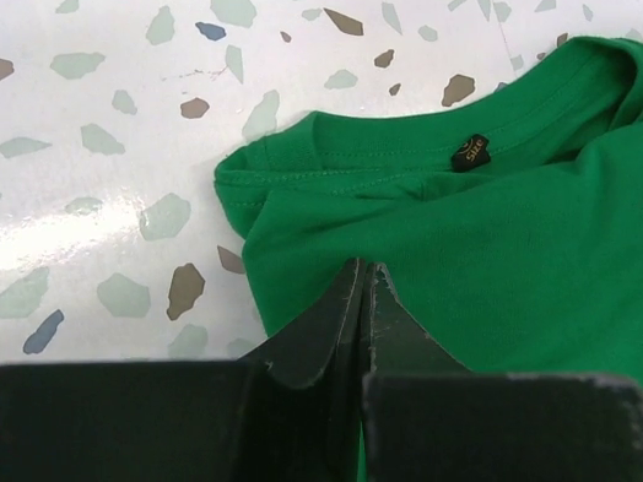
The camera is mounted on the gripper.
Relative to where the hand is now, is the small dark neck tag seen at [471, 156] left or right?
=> That's right.
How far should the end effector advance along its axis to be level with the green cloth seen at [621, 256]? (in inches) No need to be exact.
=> The green cloth seen at [621, 256]: 1 in.
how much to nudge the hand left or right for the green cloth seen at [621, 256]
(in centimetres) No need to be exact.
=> Estimate: 10 cm right.
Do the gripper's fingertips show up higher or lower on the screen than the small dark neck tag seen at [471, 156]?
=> The gripper's fingertips are lower in the picture.
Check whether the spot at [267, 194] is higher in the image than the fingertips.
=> Yes.
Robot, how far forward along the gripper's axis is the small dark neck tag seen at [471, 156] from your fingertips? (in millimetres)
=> That'd be 66 mm.
